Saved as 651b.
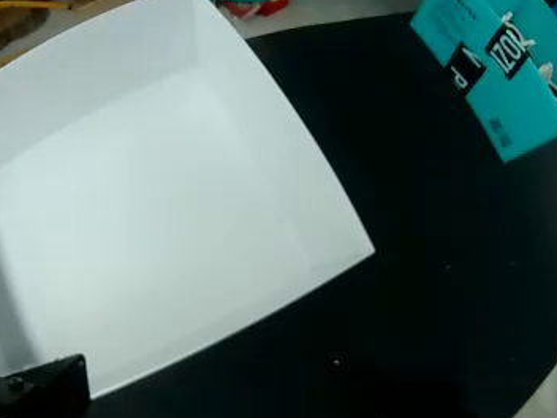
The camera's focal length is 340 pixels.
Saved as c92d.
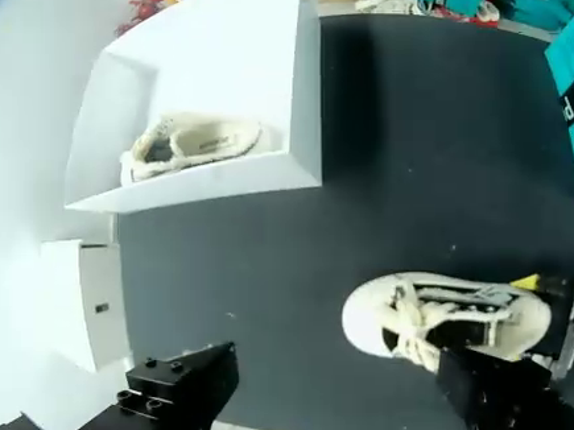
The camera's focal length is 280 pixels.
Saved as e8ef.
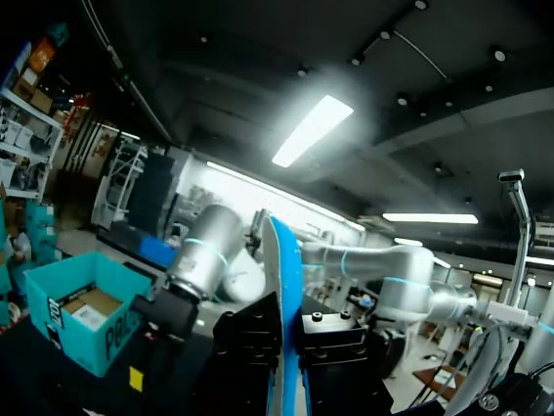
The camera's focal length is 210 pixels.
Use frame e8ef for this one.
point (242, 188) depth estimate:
474.7 cm
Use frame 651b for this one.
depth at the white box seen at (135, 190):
33.9 cm
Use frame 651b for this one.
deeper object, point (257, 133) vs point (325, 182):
Point (257, 133)
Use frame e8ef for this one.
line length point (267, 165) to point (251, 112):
165.1 cm
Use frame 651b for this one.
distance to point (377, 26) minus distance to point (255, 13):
-84.6 cm
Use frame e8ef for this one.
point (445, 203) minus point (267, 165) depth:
-166.8 cm
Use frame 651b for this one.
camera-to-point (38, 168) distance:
32.3 cm
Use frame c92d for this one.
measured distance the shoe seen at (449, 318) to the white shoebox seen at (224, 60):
50.3 cm
